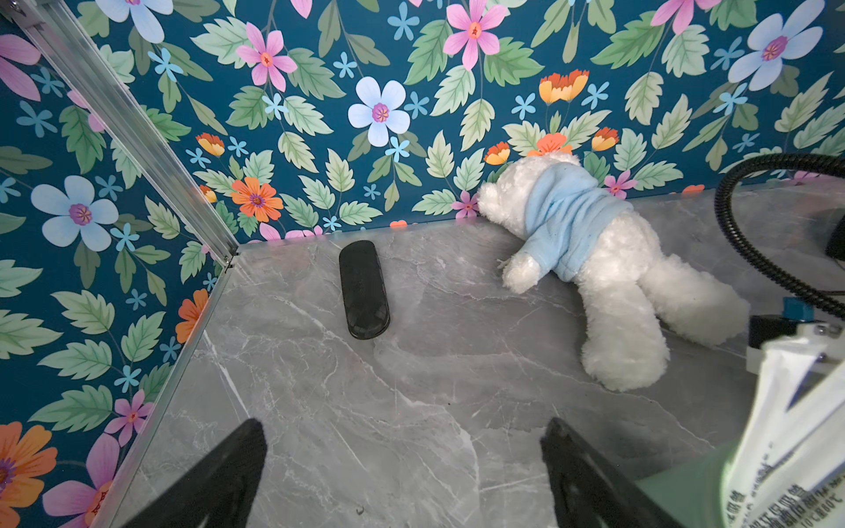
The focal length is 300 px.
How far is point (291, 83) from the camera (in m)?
0.392
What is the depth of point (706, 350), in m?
0.331
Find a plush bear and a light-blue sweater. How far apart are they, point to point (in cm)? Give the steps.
Plush bear: pixel (585, 235), depth ≈ 33.3 cm
Light-blue sweater: pixel (570, 210), depth ≈ 35.0 cm
Difference across the image ≈ 3.1 cm
Depth difference = 35.0 − 33.3 = 1.7 cm
Total distance = √(difference across the image² + depth difference²) = √(3.1² + 1.7²) = 3.5 cm
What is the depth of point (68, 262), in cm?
35.1
